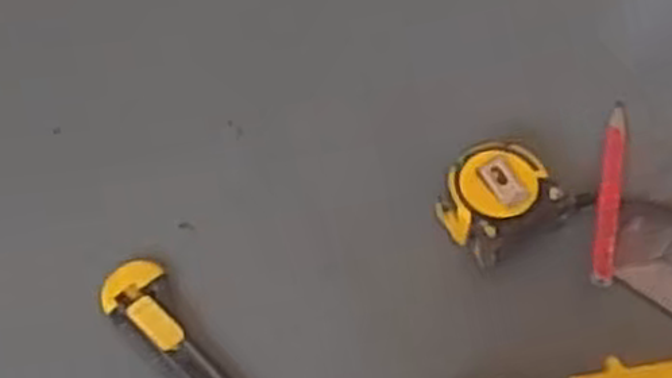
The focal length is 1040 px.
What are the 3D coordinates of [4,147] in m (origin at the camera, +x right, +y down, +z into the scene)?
(-0.200, -0.025, 0.650)

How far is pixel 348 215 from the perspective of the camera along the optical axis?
63.1cm

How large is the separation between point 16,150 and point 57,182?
0.107ft

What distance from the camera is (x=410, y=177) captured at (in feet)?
2.11

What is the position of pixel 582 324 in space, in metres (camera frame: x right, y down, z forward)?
(0.140, 0.077, 0.584)

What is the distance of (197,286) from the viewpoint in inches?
23.78

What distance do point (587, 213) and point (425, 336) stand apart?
0.13 metres

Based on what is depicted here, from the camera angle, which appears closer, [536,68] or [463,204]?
[463,204]

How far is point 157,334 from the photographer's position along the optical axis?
1.900 ft

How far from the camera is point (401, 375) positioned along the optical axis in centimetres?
57.0

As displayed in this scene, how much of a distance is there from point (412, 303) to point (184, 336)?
0.13m

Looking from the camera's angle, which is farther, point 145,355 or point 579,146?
point 579,146

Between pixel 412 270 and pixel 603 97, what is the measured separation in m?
0.19

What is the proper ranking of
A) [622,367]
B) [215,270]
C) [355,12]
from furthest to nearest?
[355,12] > [215,270] > [622,367]

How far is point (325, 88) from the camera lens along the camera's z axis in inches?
27.13

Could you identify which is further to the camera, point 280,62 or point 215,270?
point 280,62

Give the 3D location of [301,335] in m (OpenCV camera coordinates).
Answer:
(-0.019, 0.082, 0.588)

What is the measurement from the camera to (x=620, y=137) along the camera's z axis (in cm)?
66.1

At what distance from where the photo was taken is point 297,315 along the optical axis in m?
0.59

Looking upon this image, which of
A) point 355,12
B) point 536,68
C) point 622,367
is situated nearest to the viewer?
point 622,367

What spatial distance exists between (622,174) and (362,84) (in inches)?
7.09

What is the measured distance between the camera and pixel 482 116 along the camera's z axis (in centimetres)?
66.7

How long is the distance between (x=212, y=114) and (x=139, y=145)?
0.167 ft
